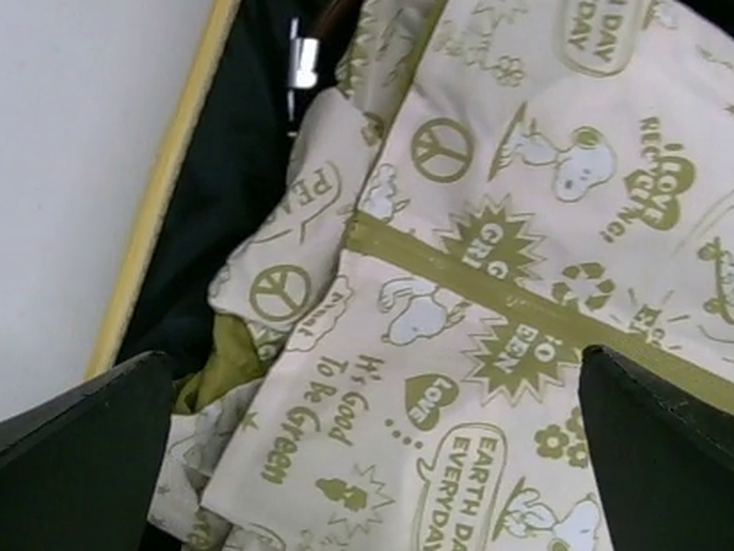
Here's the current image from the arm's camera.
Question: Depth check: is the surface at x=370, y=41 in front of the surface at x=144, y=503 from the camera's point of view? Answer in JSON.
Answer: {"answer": false}

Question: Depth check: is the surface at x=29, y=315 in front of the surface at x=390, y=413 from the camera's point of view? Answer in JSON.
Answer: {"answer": false}

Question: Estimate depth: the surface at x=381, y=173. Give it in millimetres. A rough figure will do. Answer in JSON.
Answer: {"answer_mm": 334}

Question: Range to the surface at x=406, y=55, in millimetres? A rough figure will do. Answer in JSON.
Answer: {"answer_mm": 333}

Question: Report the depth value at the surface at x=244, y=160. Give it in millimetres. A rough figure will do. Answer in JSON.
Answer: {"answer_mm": 366}

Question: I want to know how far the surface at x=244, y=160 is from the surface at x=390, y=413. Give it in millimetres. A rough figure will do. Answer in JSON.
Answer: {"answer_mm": 149}

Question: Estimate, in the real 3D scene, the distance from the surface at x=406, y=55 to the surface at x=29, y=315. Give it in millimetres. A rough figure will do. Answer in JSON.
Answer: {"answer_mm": 266}

